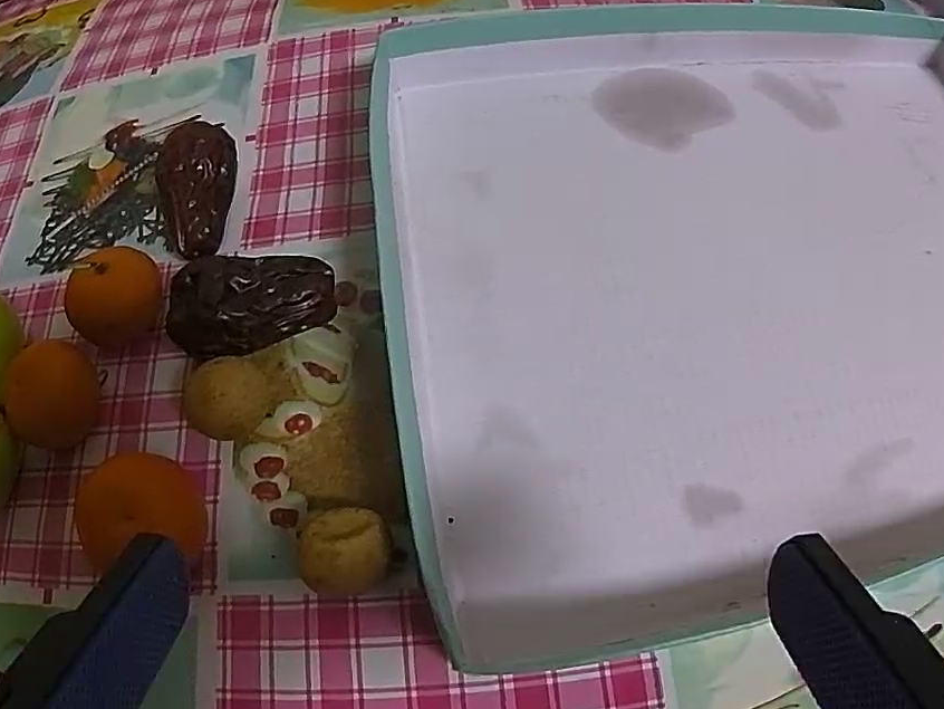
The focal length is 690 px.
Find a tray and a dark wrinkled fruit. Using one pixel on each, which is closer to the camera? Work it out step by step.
Tray: at (722, 278), depth: about 22.2 cm
Dark wrinkled fruit: at (227, 304), depth: about 19.6 cm
Compare the depths: 19.6 < 22.2
Answer: dark wrinkled fruit
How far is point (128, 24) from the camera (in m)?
0.33
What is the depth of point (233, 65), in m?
0.29
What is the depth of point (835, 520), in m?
0.18
